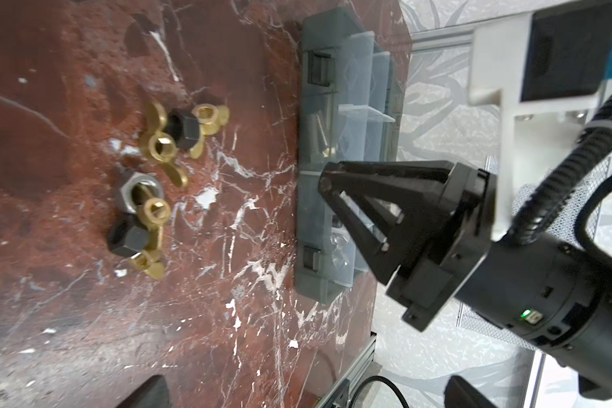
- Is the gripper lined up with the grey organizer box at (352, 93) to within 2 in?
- no
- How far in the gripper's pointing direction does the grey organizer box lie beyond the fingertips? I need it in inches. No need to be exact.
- 12 in from the fingertips.
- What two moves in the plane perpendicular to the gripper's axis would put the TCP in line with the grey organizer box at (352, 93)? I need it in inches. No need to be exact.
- Go 2 in right and 3 in up.
